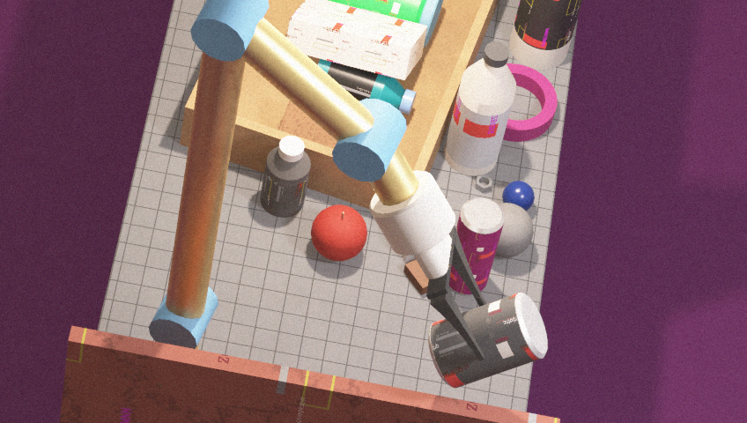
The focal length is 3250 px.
1. How much distance separates the camera from the ball at 519,194?
Maybe 3.98 m.
2. what is distance of the can at 477,241 to the camera
That's 3.83 m.
3. Please determine how far apart the ball at 519,194 and the can at 477,241 are.
Approximately 0.17 m.
4. Checking: how far is the box at 357,37 from my camera right now?
The depth is 4.00 m.
5. Which object, point 334,107 or the nut at 484,180, has more distance to the camera?
I'd go with the nut at 484,180.
